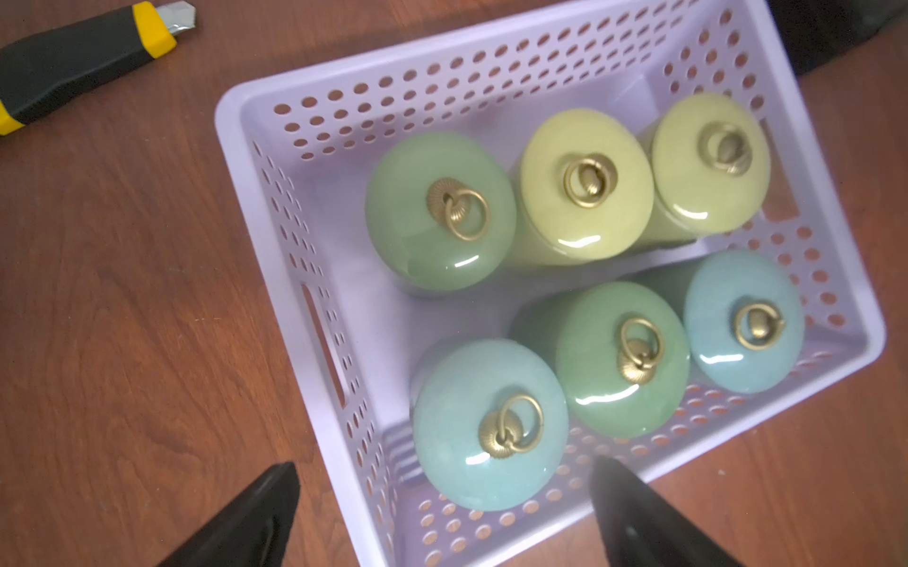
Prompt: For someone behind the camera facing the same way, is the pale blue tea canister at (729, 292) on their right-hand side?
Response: Yes.

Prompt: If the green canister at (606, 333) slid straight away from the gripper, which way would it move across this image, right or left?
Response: Right.

